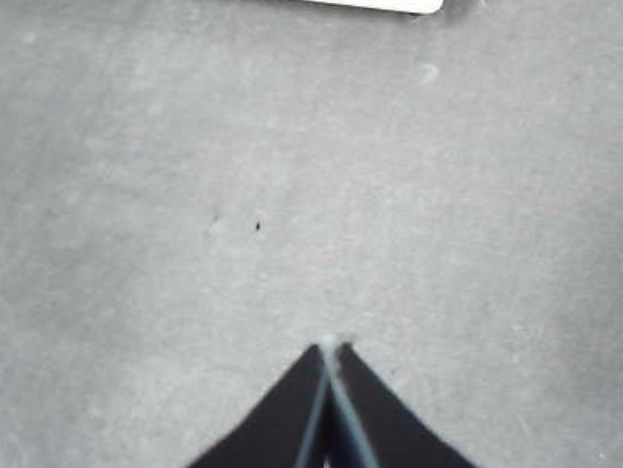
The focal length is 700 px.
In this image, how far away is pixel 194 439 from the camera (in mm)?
334

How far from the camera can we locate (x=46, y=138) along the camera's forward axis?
1.376 ft

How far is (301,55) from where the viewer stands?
0.415 meters

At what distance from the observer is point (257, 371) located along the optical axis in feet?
1.124

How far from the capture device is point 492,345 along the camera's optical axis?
32.9 centimetres

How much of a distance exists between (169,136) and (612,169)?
24.1 cm

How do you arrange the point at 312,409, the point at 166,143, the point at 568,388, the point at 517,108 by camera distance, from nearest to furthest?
1. the point at 312,409
2. the point at 568,388
3. the point at 517,108
4. the point at 166,143

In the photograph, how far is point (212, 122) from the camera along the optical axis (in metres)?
0.405

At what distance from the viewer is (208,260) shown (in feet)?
1.216

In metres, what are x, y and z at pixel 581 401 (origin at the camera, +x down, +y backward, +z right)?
(0.075, -0.312, 0.120)

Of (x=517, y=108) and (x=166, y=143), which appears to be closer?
(x=517, y=108)

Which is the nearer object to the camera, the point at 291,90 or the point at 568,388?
the point at 568,388

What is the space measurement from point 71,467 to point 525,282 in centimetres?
23.2

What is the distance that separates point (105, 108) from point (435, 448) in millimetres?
372

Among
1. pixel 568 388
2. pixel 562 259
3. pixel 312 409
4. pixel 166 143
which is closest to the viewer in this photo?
pixel 312 409

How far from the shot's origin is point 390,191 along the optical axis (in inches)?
14.56

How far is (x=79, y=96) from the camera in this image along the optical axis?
1.406 ft

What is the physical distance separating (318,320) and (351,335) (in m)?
0.018

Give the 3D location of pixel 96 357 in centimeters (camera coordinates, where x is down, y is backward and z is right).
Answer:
(6.2, -35.9, -10.8)

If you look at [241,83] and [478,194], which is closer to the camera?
[478,194]

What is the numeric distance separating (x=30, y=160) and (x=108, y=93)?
60 millimetres

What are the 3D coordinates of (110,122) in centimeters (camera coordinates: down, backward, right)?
(-6.5, -41.7, -11.8)

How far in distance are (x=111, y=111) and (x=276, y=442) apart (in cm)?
36.1
